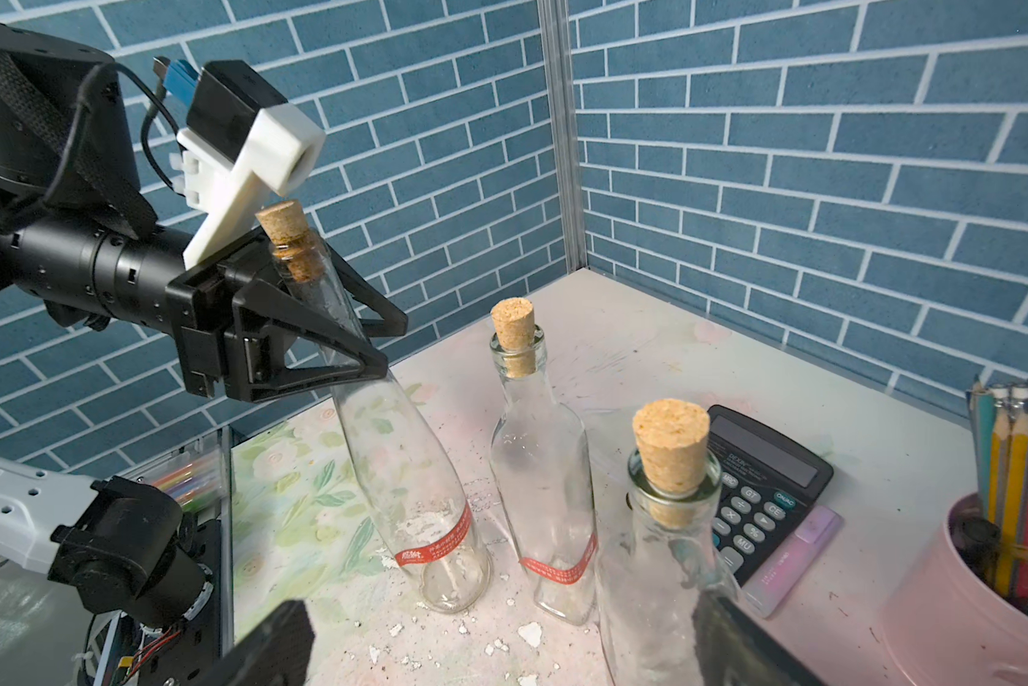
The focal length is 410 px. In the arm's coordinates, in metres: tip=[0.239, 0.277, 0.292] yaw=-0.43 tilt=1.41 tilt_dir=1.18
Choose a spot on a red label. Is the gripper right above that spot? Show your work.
Red label: at (437, 546)
Where the gripper would land: below the picture
Gap right in the picture ≈ -0.079 m
Gap up in the picture ≈ 0.140 m
Picture right, in the arm's axes = (cos(yaw), sin(yaw)) = (cos(-0.43), sin(-0.43)) = (0.909, -0.417)
Picture up, in the arm's axes = (-sin(yaw), cos(yaw)) = (0.417, 0.909)
Move = gap right × picture right + gap up × picture up = -0.079 × (0.909, -0.417) + 0.140 × (0.417, 0.909) = (-0.013, 0.160) m
Target = tip + move = (0.239, 0.277) + (-0.013, 0.160) = (0.226, 0.437) m
Length of the move = √((-0.013)² + 0.160²) = 0.161 m
Lined up (within 0.02 m)? 0.161 ≥ 0.02, so no
